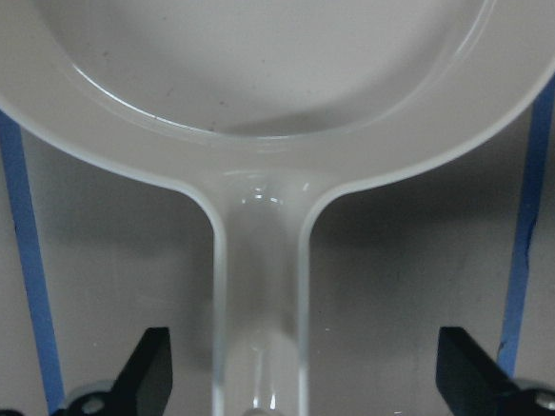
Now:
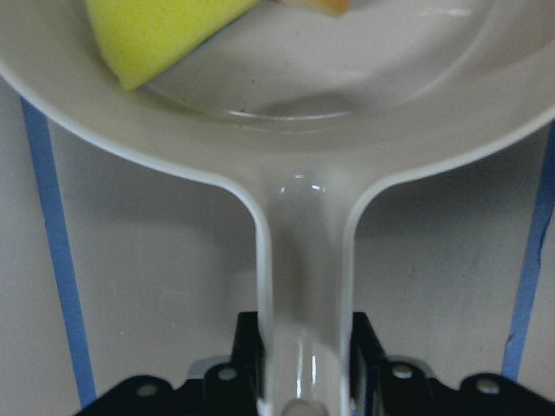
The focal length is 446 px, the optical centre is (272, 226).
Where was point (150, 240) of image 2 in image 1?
[125, 244]
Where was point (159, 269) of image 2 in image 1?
[134, 276]
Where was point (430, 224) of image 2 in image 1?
[414, 225]
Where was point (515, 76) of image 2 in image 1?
[491, 66]
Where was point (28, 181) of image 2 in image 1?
out of view
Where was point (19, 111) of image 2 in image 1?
out of view
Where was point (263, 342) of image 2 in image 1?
moved
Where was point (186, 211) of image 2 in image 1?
[161, 214]
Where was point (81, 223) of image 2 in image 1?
[52, 227]
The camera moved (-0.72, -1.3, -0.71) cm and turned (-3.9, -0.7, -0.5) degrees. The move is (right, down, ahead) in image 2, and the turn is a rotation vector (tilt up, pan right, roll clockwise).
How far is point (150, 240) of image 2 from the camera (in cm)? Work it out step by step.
Match in image 1: (125, 244)
Lens distortion: small
Without the rotation = (125, 244) rotated by (3.9, 0.7, 0.5) degrees = (131, 212)
Disparity in y = 212 - 240 = -28 px
Pixels from centre = 212 - 226 = -14 px
Depth = (focal length * move down - pixels from centre * move ahead) / disparity = (446 * (-1.3) - (-14) * (-0.71)) / (-28) = (-579.8 - 9.94) / (-28) = -589.74 / (-28) = 21.1 cm
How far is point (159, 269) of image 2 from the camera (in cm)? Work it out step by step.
Match in image 1: (134, 276)
Lens distortion: small
Without the rotation = (134, 276) rotated by (3.9, 0.7, 0.5) degrees = (140, 244)
Disparity in y = 244 - 269 = -25 px
Pixels from centre = 244 - 226 = 18 px
Depth = (focal length * move down - pixels from centre * move ahead) / disparity = (446 * (-1.3) - 18 * (-0.71)) / (-25) = (-579.8 - (-12.78)) / (-25) = -567.02 / (-25) = 22.7 cm
